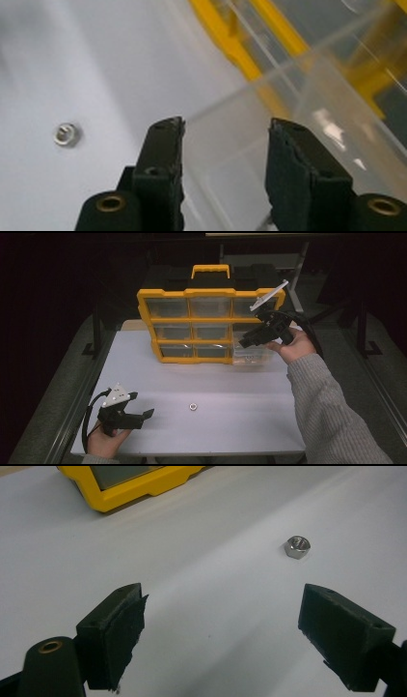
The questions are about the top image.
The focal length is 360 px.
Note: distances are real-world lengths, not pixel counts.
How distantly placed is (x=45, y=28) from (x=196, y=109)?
0.661 feet

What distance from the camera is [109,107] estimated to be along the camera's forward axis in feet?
1.166

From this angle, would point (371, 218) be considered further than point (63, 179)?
No

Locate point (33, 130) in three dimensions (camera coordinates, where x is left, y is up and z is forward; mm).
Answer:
(171, -15, 350)

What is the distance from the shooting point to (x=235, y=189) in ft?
1.042

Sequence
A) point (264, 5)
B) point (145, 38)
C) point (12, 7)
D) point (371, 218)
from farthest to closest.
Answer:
point (12, 7) → point (145, 38) → point (264, 5) → point (371, 218)

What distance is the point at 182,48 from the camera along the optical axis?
37.7 centimetres

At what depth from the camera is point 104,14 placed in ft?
1.315

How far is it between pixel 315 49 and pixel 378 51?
2.69 inches

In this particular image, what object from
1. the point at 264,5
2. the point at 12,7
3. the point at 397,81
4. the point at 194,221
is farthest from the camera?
the point at 12,7

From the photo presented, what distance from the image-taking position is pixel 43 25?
39.9 cm

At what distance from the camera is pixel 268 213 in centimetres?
30.9

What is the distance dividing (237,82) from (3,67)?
0.829 feet

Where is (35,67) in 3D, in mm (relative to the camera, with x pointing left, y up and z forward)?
(182, 52, 378)

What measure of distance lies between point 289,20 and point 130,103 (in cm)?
18.3

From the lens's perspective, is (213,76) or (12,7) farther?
(12,7)

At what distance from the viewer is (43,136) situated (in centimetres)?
34.7

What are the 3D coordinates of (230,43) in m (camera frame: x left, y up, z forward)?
(-0.026, 0.070, 0.350)

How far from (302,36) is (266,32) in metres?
0.036

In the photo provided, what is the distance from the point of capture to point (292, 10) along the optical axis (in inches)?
8.95

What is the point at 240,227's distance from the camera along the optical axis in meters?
0.305
